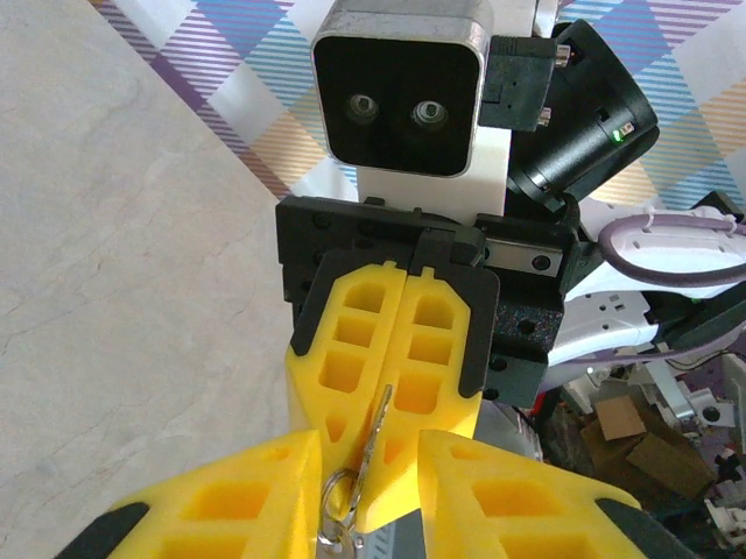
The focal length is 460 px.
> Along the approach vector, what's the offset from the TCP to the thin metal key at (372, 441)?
0.9 cm.
